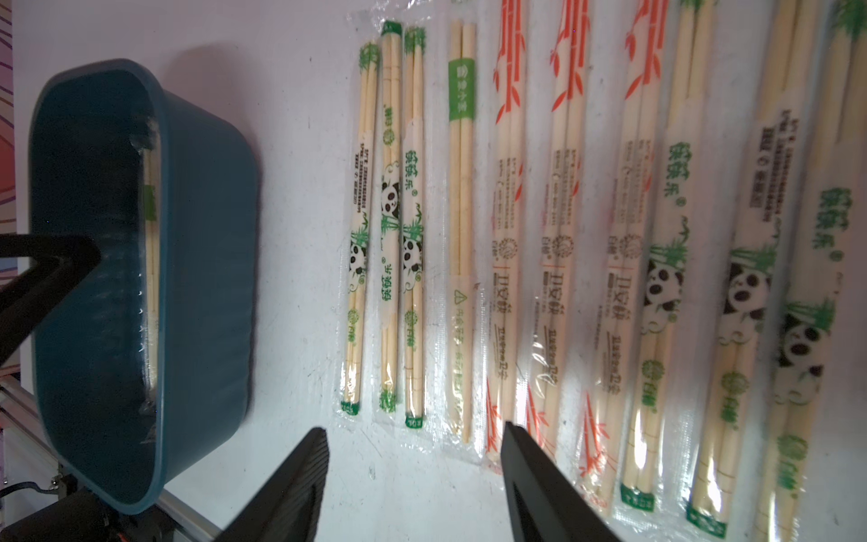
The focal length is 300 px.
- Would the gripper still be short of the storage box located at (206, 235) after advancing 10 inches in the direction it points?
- No.
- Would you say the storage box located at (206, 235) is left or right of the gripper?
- Left.
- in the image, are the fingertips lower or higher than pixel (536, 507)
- Higher.
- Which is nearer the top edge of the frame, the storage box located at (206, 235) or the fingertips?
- The storage box located at (206, 235).
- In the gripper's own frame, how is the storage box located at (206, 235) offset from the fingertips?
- 4.9 inches left / 1.1 inches up / 3.9 inches forward.
